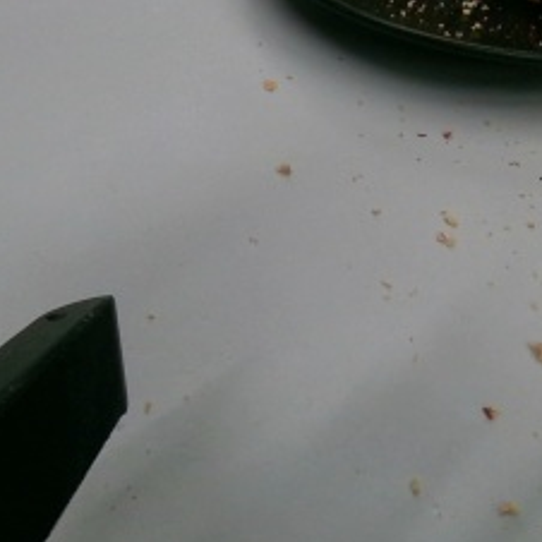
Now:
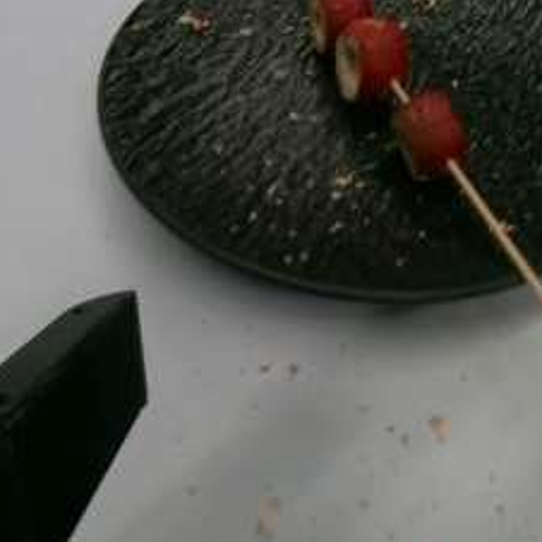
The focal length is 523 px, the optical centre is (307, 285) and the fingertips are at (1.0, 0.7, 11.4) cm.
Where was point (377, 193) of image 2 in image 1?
[501, 11]
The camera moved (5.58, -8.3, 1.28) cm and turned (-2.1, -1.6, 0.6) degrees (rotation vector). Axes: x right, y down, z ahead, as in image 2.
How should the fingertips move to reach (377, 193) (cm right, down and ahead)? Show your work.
In image 1: (501, 11)
Lens distortion: small
Without the rotation = (501, 11) rotated by (2.1, 1.6, -0.6) degrees = (519, -19)
Disparity in y = -19 − 193 = -212 px
Pixels from centre = -19 − 285 = -304 px
Depth = (focal length × move down − pixels from centre × move ahead) / disparity = (523 × (-8.3) − (-304) × 1.28) / (-212) = (-4340.9 − (-389.12)) / (-212) = -3951.78 / (-212) = 18.6 cm
Right of the camera = (x − centre x) × depth / focal length = (377 − 307) × 18.6 / 523 = 2.5 cm
Down from the camera = (y − centre y) × depth / focal length = (193 − 285) × 18.6 / 523 = -3.3 cm
Offset = (right, down, depth) − fingertips = (2.5, -3.3, 18.6) − (1.0, 0.7, 11.4) = (1.5, -4.0, 7.2) cm
Between the fingers? no
